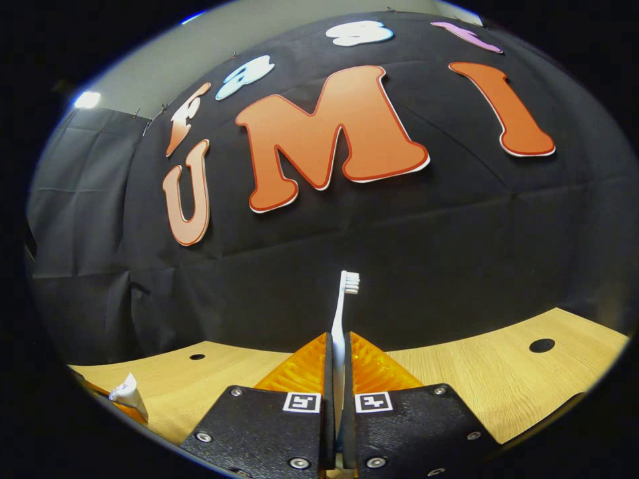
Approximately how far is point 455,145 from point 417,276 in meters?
0.285

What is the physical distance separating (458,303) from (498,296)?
0.089 metres

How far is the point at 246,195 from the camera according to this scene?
457 mm

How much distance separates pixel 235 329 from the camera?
1.725ft

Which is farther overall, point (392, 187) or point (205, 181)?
point (205, 181)

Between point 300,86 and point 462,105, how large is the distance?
368 millimetres

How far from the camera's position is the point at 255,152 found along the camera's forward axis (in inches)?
17.09

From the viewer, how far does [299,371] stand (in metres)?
0.089

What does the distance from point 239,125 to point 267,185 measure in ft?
0.754

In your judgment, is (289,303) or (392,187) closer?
(392,187)

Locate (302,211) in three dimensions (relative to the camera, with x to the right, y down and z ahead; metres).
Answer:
(-0.033, -0.062, 0.411)

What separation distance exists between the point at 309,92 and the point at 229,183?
1.022ft

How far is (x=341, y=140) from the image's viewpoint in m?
0.361

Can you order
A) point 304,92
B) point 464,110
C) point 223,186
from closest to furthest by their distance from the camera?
point 464,110
point 304,92
point 223,186

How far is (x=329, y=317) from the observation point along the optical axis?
41.8 centimetres

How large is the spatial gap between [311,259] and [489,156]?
0.418 m

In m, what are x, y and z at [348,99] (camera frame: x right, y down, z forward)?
(0.052, -0.325, 0.344)

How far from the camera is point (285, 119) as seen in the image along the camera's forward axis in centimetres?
39.9

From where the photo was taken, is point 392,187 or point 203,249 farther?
point 203,249

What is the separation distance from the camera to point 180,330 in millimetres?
617

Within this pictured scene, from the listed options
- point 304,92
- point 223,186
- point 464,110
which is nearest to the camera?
point 464,110

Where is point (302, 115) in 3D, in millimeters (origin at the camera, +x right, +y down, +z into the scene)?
(-41, -300, 383)

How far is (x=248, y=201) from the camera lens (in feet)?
1.498
